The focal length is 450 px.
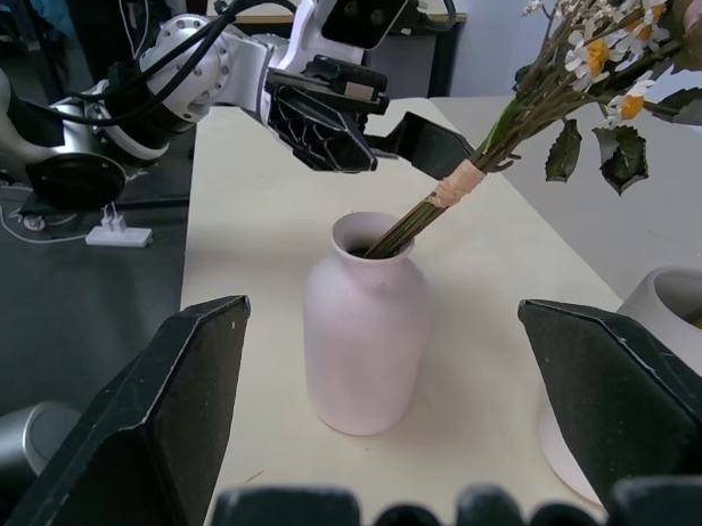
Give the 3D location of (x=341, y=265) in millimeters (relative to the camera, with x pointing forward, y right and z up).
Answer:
(236, -5, -1)

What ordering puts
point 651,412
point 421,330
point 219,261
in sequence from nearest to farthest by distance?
point 651,412 → point 421,330 → point 219,261

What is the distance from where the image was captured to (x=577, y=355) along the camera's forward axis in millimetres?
82

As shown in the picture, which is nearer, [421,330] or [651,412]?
[651,412]

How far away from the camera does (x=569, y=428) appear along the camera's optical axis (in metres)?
0.085

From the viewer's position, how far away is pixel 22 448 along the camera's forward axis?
0.307 metres

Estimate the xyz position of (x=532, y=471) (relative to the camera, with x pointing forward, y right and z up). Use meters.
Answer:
(0.281, 0.114, -0.131)

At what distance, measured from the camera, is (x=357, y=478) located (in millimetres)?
274

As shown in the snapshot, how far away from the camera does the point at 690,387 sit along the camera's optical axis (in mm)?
62

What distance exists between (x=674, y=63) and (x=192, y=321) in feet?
0.540

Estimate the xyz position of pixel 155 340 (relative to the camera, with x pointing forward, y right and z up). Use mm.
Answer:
(71, -31, -12)

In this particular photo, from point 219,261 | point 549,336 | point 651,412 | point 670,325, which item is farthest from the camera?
point 219,261

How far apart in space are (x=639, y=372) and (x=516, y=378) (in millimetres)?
289

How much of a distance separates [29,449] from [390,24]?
1.193ft

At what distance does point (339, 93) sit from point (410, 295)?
0.119 meters

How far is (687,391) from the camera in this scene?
2.41 inches

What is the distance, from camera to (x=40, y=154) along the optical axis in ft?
1.038

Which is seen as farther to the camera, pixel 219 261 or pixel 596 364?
pixel 219 261

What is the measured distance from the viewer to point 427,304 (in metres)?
0.260

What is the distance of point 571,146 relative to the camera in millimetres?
188

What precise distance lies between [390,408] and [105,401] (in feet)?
0.789

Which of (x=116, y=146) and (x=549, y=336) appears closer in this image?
(x=549, y=336)
